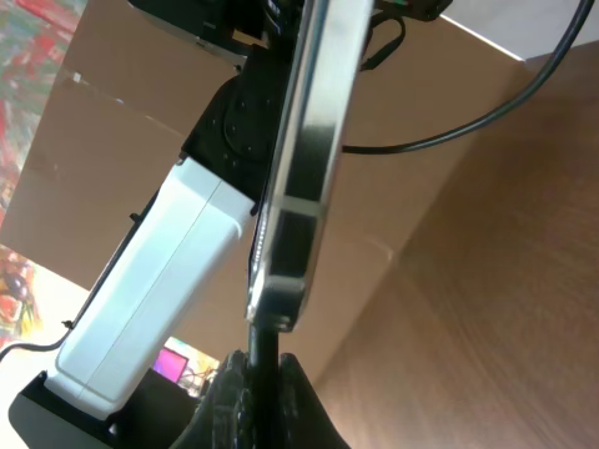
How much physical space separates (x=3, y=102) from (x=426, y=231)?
2.02 m

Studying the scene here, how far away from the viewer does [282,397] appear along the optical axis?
0.07 metres

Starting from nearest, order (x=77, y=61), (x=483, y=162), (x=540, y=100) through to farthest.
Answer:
(x=540, y=100) → (x=483, y=162) → (x=77, y=61)

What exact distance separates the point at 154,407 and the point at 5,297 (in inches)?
84.60

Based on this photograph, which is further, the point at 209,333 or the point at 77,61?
the point at 209,333

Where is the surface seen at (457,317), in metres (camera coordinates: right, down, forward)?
(0.205, 0.122, 0.545)

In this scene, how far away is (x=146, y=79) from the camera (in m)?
0.75

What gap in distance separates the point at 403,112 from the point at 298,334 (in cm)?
49.5

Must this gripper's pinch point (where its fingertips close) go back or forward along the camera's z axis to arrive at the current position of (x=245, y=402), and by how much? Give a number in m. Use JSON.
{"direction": "back", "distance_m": 0.025}

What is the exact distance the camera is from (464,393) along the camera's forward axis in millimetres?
465

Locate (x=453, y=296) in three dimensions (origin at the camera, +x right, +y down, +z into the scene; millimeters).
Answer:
(213, 100, 578)

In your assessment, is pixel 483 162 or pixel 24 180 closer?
pixel 483 162

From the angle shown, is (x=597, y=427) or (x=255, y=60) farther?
(x=597, y=427)

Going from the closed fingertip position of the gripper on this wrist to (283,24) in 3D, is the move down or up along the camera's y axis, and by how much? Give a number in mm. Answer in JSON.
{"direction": "up", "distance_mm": 138}

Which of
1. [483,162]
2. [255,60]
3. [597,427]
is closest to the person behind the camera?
[255,60]

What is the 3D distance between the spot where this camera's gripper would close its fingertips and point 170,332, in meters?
0.18

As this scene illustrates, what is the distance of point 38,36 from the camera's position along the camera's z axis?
176.9 cm

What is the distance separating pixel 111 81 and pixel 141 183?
201 millimetres

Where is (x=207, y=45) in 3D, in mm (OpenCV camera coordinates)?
(-53, -103, 230)

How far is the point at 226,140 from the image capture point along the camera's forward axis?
8.77 inches

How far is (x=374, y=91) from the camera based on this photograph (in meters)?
0.76

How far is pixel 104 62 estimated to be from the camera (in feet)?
2.42

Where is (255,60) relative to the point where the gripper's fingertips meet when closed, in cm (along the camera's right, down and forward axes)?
(-1.6, -12.1, 11.7)

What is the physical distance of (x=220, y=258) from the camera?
24.5cm

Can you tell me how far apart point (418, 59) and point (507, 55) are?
0.517 ft

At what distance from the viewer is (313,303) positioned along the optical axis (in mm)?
855

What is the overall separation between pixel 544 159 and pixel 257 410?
1.907ft
